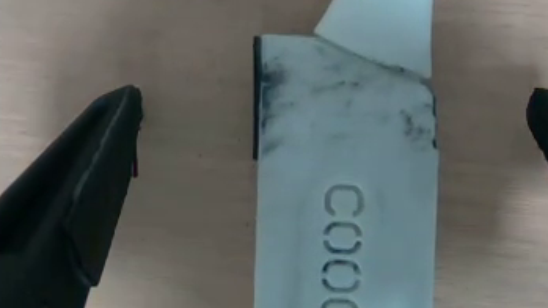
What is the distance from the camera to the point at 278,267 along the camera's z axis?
128 millimetres

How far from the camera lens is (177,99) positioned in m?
0.146

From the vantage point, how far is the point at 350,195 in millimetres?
125

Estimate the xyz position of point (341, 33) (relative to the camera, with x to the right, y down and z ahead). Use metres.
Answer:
(0.018, -0.031, 0.132)

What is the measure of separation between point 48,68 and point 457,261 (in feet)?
0.421

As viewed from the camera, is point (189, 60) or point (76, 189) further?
point (189, 60)

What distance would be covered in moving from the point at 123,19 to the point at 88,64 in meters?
0.016

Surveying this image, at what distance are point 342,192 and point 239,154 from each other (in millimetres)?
35

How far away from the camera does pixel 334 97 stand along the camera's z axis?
0.124 m

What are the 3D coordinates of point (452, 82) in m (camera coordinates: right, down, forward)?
(0.052, -0.021, 0.146)

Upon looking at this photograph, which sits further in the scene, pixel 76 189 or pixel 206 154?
pixel 206 154

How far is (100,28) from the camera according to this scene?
14.7cm

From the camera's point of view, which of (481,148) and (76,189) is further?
(481,148)

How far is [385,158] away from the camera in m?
0.124

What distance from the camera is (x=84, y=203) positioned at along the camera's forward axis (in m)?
0.091

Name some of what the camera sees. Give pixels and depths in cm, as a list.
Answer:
- speckled blade (344, 223): 12.5 cm

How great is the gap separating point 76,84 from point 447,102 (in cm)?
10.6

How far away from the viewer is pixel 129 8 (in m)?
0.147
